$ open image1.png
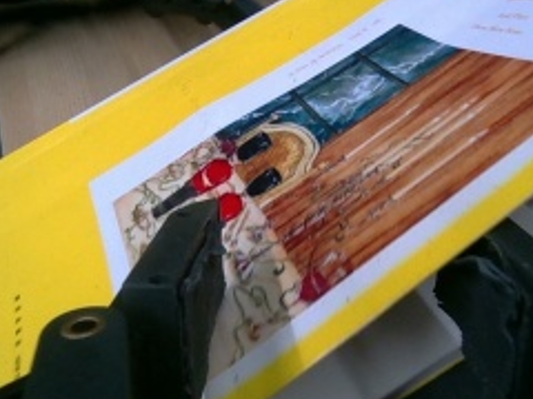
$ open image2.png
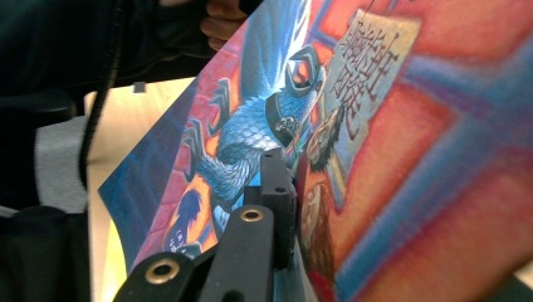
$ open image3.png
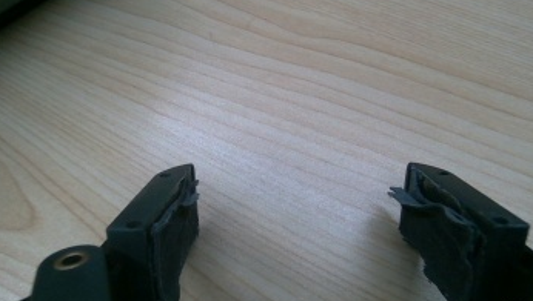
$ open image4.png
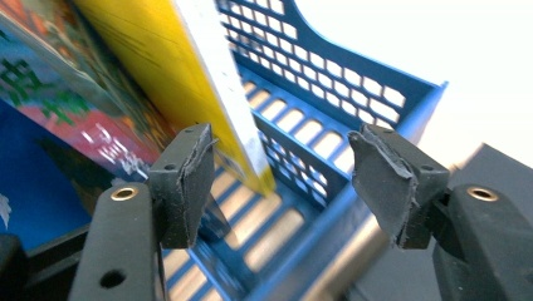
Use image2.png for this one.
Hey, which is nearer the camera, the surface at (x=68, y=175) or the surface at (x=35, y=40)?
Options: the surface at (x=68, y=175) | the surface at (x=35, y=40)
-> the surface at (x=35, y=40)
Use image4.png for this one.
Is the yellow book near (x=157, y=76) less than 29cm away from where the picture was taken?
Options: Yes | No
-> Yes
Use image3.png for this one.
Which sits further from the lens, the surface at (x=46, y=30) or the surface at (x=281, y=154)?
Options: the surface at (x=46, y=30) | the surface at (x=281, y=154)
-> the surface at (x=46, y=30)
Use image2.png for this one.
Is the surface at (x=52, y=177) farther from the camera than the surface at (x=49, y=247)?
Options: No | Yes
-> Yes
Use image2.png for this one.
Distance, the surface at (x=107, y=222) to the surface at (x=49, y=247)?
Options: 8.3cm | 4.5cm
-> 8.3cm
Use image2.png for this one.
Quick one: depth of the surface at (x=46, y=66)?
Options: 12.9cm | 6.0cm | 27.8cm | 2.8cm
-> 27.8cm
